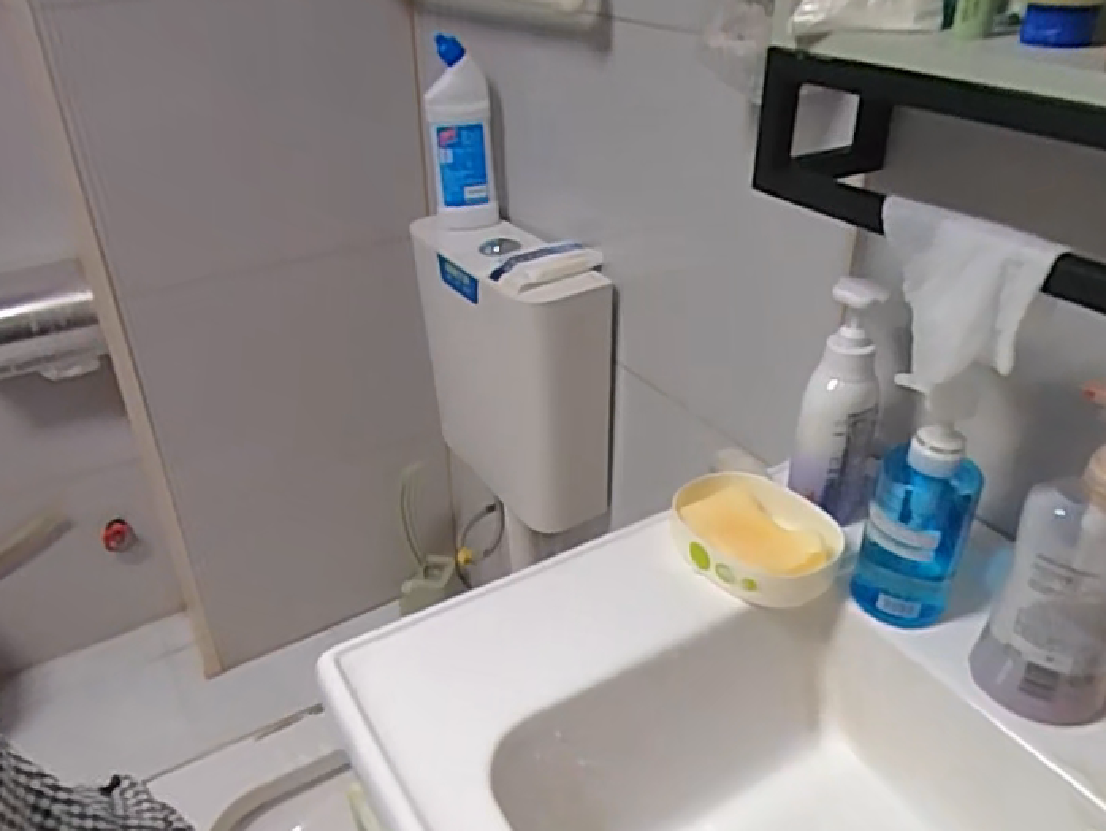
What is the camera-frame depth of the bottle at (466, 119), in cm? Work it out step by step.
Edge pixels: (451, 34), (467, 229)
Physical size across the line of sight ≈ 26.2 cm
Size in the image = √((467 - 451)² + (229 - 34)²) = 196 px
Focal length ≈ 890 px
Depth = focal length · physical size / size in the image = 890 · 26.2 / 196 = 119.0 cm
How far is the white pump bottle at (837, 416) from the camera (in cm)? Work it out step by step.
Edge pixels: (868, 279), (828, 513)
Physical size across the line of sight ≈ 19.5 cm
Size in the image = √((868 - 828)² + (513 - 279)²) = 237 px
Depth = focal length · physical size / size in the image = 890 · 19.5 / 237 = 73.2 cm
